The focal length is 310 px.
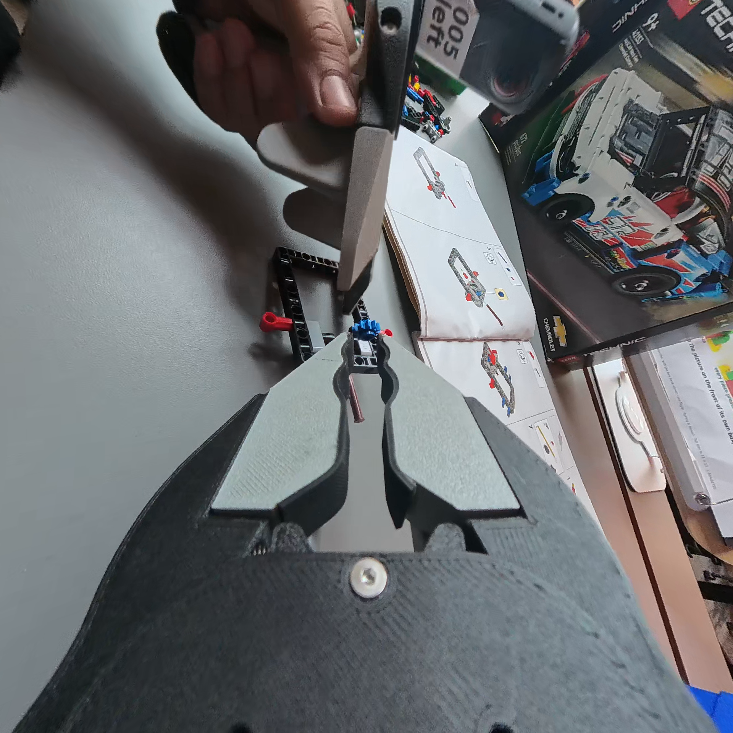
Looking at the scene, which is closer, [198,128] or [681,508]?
[198,128]

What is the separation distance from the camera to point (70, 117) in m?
0.154

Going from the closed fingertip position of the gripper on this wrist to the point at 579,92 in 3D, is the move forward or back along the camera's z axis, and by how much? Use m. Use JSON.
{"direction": "forward", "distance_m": 0.266}

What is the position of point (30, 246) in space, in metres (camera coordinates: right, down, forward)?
(-0.141, -0.050, 0.130)

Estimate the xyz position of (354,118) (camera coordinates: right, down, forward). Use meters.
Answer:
(-0.005, -0.105, 0.130)

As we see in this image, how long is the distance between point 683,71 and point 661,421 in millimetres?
378

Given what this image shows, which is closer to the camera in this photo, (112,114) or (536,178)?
(112,114)

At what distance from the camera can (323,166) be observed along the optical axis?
13.2cm

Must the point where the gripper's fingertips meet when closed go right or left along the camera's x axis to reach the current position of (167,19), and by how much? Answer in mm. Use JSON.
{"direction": "left", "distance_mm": 97}

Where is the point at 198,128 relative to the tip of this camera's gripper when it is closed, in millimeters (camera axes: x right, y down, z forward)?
(-106, -137, 42)

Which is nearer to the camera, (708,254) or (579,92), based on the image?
(708,254)

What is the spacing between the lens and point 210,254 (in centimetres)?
17.4

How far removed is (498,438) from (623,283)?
36.8 cm

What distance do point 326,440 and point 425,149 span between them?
0.404 metres

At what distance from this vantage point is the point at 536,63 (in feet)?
0.524

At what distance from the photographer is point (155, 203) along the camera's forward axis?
0.165 meters

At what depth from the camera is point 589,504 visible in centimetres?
32.2

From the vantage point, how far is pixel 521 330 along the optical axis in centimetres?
33.5

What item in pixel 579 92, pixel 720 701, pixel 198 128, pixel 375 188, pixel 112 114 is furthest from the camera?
pixel 579 92

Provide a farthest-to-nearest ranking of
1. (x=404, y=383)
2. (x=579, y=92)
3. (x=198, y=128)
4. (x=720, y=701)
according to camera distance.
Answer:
(x=579, y=92)
(x=720, y=701)
(x=198, y=128)
(x=404, y=383)

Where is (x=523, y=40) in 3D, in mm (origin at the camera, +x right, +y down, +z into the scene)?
(79, -163, 154)

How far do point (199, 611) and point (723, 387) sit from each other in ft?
1.709

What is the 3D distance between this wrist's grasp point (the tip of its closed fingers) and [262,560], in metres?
0.113

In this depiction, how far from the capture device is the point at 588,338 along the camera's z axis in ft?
1.145

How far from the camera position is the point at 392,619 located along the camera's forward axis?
4.5cm

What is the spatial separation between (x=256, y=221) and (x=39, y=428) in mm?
152

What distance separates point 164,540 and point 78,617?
94 mm
